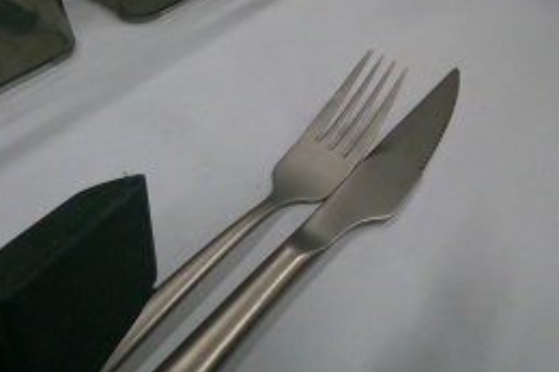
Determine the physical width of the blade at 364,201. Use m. Somewhere near 0.019 meters.
